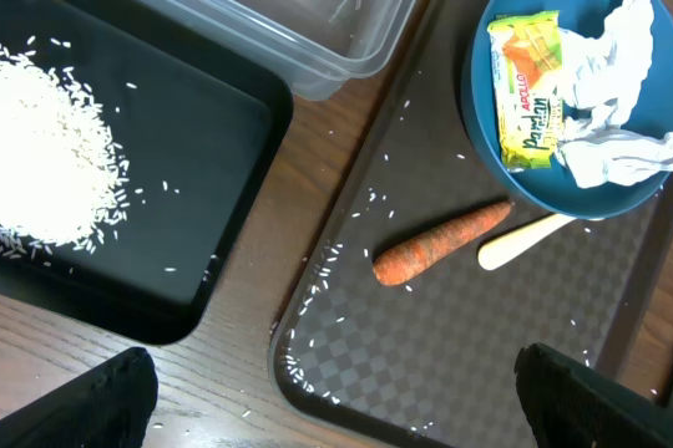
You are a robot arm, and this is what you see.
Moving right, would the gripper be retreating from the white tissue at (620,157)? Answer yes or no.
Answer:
no
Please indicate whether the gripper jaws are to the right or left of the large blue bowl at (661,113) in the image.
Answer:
left
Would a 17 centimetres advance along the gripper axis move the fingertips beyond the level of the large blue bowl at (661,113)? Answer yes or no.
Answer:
no
